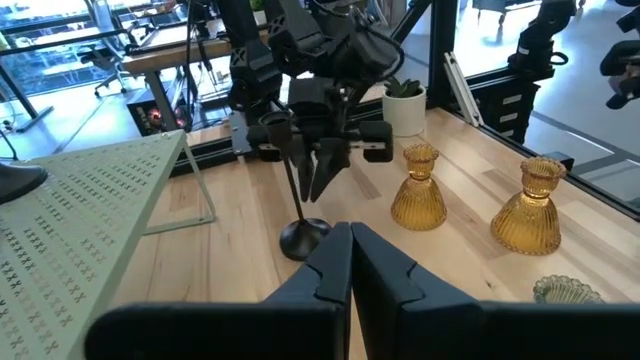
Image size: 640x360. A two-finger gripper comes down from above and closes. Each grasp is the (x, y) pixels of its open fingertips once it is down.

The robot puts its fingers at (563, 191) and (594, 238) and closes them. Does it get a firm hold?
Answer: No

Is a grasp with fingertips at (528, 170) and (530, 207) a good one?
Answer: Yes

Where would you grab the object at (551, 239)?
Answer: [[507, 196], [566, 181]]

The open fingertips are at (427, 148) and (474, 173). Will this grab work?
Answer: No

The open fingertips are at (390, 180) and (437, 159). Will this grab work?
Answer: Yes

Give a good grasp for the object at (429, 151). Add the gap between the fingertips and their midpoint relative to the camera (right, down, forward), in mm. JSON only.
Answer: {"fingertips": [[395, 176], [446, 177]], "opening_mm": 59, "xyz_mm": [119, -7, 393]}

